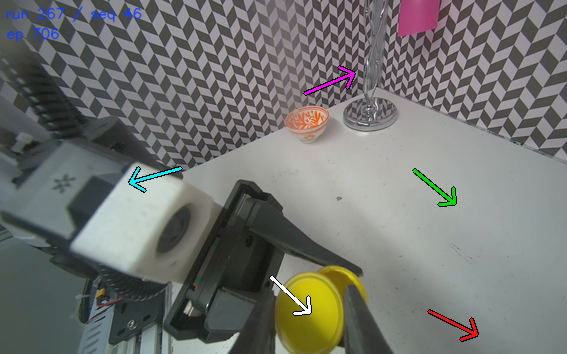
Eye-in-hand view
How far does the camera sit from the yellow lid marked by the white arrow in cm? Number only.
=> 9.5
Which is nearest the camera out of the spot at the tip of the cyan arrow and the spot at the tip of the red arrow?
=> spot at the tip of the cyan arrow
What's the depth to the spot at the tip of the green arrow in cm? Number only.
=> 35.3
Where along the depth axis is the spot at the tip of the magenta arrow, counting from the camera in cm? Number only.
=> 66.8
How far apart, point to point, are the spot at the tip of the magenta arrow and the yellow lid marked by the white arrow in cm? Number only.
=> 72.6
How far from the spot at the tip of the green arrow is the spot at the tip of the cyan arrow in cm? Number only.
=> 44.1
